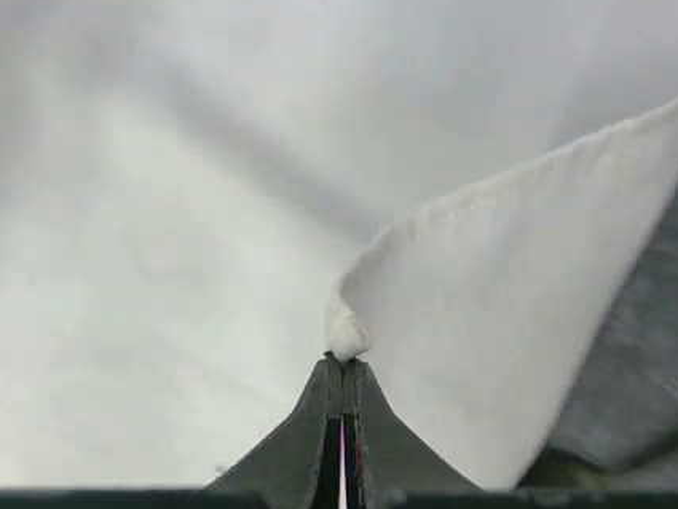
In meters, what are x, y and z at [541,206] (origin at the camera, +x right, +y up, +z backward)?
(0.071, 0.017, -0.219)

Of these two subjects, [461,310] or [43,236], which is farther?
[43,236]

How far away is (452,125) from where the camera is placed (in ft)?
0.842

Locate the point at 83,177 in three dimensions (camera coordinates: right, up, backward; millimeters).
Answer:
(-120, 36, -298)

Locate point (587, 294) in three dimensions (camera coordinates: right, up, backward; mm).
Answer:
(93, -15, -230)

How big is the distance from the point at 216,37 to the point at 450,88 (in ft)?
0.343

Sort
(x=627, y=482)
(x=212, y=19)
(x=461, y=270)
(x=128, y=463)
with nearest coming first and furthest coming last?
(x=461, y=270) → (x=627, y=482) → (x=212, y=19) → (x=128, y=463)

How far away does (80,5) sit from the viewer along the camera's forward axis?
29.1 centimetres

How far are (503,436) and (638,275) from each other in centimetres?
8.3

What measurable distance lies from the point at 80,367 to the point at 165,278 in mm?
66

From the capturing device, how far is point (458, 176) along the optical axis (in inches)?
10.13

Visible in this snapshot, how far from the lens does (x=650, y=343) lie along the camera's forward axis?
0.803ft

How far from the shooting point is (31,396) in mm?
315

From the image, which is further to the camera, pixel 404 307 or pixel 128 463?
pixel 128 463

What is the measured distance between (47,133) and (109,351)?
108 millimetres

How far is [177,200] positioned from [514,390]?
16.8 cm

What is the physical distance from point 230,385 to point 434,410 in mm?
103

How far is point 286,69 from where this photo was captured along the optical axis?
0.271m

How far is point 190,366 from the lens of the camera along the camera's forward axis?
293mm

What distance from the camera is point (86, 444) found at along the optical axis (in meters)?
0.310

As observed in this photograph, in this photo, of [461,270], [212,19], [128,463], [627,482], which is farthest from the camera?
[128,463]

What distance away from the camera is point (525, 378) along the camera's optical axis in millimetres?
236
